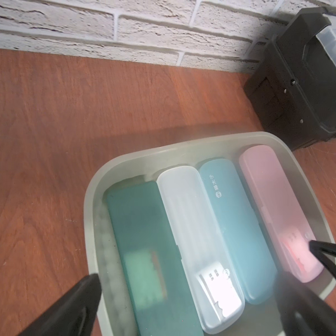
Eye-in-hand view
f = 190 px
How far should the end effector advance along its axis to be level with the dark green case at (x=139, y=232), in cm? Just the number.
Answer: 12.1
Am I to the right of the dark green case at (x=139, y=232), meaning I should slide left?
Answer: Yes
